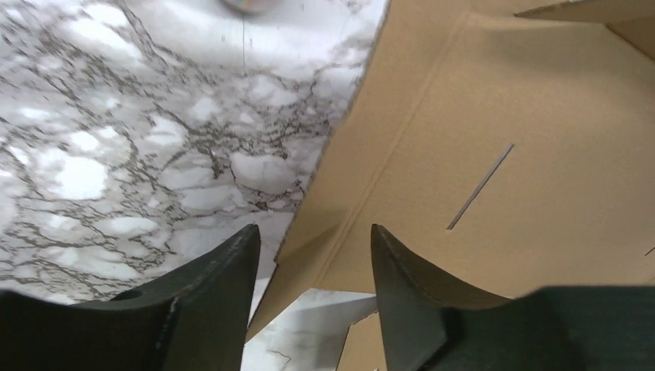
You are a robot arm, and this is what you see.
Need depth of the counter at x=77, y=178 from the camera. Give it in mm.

159 millimetres

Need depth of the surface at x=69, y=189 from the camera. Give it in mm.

157 millimetres

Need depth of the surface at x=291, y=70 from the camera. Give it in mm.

206 millimetres

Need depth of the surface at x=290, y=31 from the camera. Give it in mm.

206 millimetres

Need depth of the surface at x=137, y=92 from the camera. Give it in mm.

169 millimetres

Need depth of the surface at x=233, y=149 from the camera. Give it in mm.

191 millimetres

